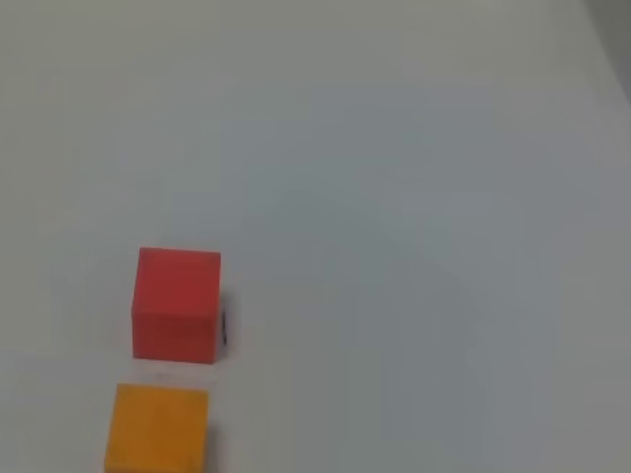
Considering only horizontal position, should the orange block located at (157, 439) be moved right or left to be centred in the frame? -> right
Is the width of the plain red cube located at (177, 291) shorter than 58 millimetres? (Y/N) -> Y
Vertically in the frame, which direction is the plain red cube located at (177, 291) from the orange block located at (157, 439): down or up? -> up
